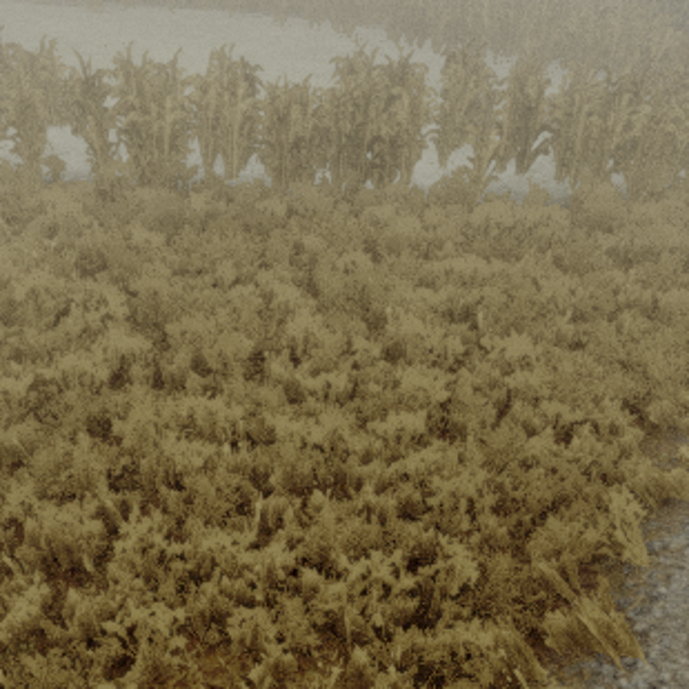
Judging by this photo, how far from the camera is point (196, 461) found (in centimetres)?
625

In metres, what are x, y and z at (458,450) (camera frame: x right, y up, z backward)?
(1.05, -1.00, -6.57)

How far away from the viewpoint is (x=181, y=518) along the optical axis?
6307mm

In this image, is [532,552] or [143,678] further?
[532,552]

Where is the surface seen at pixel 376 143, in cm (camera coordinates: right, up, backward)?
(55, 355, -1317)

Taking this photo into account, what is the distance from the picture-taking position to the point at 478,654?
16.7 feet

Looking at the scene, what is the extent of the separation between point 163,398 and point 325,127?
299 inches

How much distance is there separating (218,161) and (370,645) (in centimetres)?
1167

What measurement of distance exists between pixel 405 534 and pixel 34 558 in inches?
120

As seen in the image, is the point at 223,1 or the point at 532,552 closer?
the point at 532,552

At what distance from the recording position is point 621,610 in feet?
17.9

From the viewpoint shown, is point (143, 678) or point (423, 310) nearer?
point (143, 678)

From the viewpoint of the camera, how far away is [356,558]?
19.0ft

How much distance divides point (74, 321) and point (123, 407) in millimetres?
1931

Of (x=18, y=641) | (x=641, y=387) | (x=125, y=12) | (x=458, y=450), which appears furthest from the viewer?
(x=125, y=12)

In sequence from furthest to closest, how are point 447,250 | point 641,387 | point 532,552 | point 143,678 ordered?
1. point 447,250
2. point 641,387
3. point 532,552
4. point 143,678

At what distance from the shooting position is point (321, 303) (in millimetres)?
9726

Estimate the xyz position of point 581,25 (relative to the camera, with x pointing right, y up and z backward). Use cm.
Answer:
(704, 944, -2258)

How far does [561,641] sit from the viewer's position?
5.25 meters

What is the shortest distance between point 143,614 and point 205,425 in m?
2.41

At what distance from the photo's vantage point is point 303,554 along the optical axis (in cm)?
569

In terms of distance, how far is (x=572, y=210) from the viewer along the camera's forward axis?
13082 millimetres

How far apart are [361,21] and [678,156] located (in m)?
14.9
